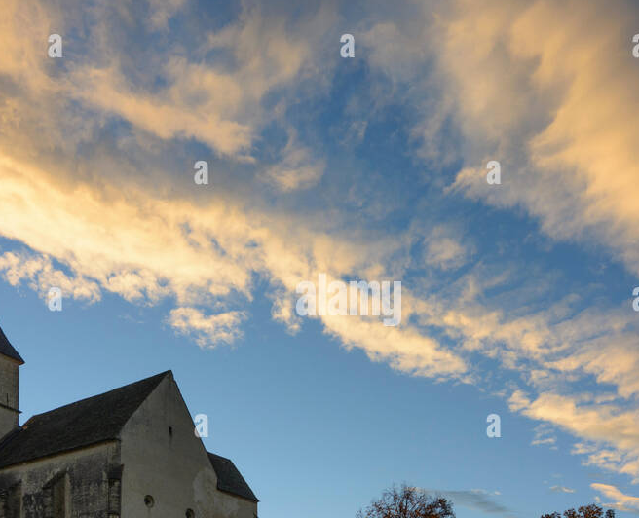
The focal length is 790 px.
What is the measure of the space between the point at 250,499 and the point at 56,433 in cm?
1426

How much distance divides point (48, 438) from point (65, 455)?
406 centimetres

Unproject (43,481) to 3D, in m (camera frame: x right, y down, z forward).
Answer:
(-17.68, 14.34, 49.96)

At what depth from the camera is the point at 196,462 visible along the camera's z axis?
5134 cm

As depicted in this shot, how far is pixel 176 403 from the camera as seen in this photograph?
168 feet

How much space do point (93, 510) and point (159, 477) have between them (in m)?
4.38

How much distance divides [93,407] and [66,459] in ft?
16.3

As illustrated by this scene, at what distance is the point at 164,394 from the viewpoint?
50.6 m

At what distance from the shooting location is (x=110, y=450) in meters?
46.6

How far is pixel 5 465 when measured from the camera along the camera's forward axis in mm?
53171

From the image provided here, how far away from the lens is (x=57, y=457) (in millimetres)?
49575

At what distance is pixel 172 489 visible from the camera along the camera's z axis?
4889 cm

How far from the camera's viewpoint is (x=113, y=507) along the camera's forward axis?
4452 cm

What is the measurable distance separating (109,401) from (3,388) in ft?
42.8

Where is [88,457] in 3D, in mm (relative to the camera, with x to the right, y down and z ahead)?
(-14089, 12156, 47587)

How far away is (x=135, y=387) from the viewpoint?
2057 inches

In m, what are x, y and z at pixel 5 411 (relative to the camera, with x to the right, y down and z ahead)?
(-23.95, 11.76, 60.21)
